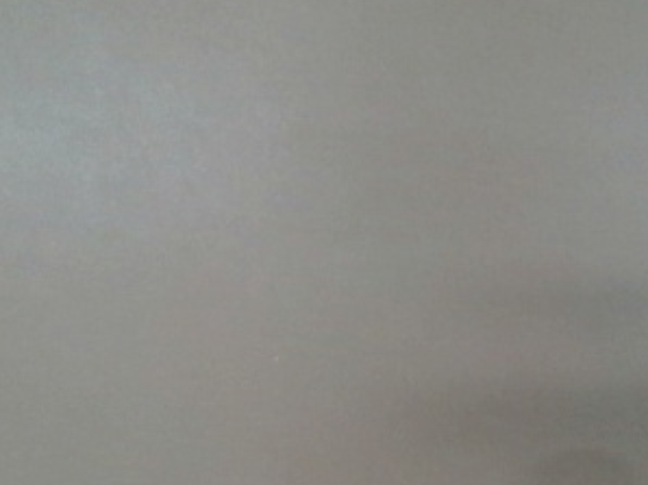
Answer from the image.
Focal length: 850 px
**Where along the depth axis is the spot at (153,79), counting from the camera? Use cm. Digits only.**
61.2

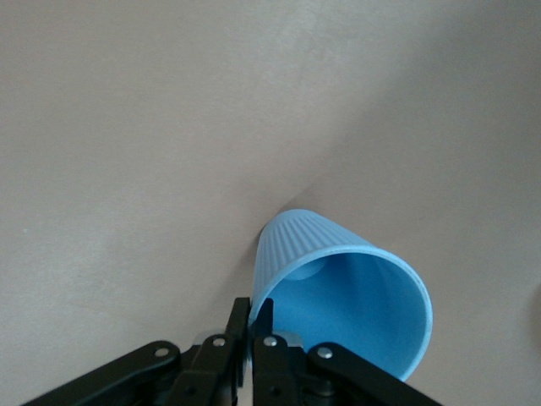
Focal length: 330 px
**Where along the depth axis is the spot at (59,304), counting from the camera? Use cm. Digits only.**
24.0

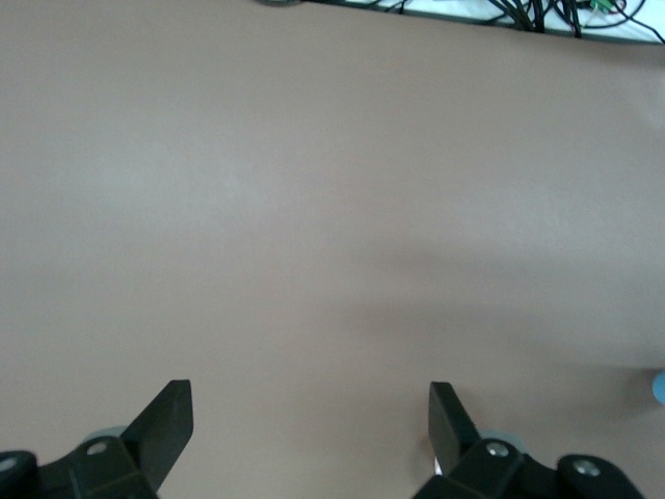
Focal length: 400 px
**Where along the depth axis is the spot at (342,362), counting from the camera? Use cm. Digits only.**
60.5

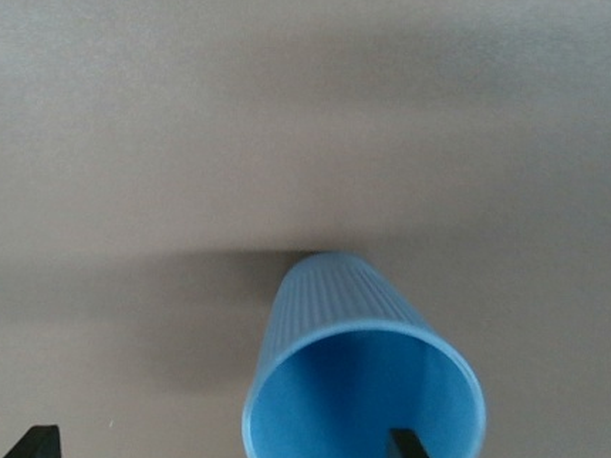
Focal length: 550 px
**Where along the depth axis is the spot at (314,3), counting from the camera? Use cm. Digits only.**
24.6

